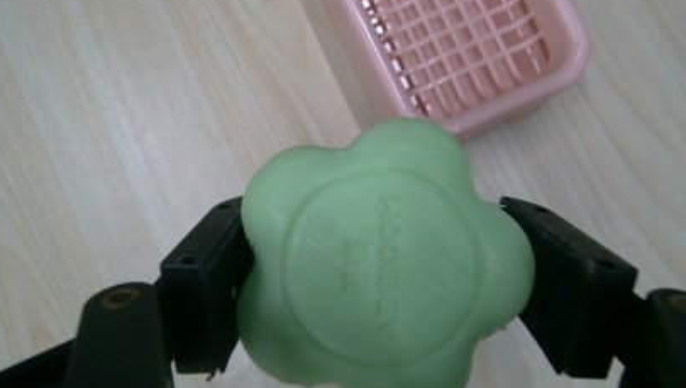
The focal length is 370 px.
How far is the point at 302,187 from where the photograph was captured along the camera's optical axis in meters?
0.071

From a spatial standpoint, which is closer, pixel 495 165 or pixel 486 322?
pixel 486 322

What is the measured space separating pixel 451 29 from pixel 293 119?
81 mm

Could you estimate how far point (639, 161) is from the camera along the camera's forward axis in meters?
0.172

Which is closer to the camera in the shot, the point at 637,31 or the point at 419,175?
the point at 419,175

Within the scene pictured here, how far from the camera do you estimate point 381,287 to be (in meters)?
0.068

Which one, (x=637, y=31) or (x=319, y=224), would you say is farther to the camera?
(x=637, y=31)

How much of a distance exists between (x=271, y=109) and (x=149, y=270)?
0.095 meters

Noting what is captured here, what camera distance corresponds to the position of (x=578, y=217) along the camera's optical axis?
170 mm

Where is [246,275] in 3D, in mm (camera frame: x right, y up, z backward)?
(-22, -18, -82)

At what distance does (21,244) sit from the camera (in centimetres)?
17.2

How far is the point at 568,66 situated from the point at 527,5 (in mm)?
35

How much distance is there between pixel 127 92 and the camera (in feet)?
0.582

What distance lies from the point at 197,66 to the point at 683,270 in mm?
246

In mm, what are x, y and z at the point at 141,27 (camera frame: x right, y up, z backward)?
(-100, 83, -180)

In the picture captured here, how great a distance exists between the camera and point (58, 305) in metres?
0.169

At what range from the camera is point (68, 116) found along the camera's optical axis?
0.579 ft

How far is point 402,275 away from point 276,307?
0.082ft

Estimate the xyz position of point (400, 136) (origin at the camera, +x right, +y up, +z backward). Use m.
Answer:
(0.011, 0.011, -0.073)

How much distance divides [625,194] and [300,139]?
154mm

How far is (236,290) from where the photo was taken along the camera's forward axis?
0.254 feet
